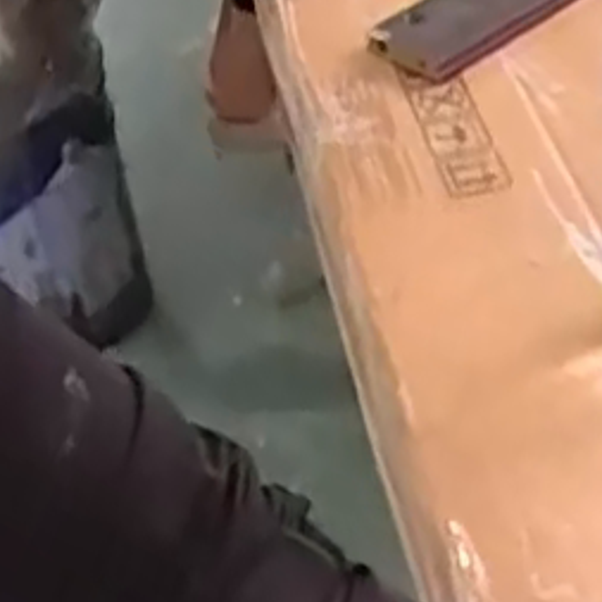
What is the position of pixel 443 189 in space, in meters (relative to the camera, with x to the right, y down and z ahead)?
(0.071, -0.055, 0.713)

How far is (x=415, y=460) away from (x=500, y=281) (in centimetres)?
10.9

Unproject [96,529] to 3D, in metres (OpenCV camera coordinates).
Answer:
(-0.053, 0.059, 0.397)

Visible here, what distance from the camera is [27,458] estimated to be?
15.47 inches

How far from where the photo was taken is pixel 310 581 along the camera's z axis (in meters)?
0.42

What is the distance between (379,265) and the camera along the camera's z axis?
25.96 inches

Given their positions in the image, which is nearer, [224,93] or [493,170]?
[493,170]

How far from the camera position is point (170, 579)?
406mm

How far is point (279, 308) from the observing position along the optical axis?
169.1 centimetres

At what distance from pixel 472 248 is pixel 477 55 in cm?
12.7

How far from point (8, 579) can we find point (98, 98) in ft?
3.73

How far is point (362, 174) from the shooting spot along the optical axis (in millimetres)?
696

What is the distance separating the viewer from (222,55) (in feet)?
5.11

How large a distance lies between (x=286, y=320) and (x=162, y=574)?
1270 mm

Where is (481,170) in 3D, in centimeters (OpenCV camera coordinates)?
(8.8, -6.4, 70.4)

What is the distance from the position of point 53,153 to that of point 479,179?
2.872 ft

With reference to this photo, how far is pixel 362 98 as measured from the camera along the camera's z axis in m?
0.76

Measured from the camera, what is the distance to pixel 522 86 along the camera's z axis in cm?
73.7

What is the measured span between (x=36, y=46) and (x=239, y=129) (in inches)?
8.86
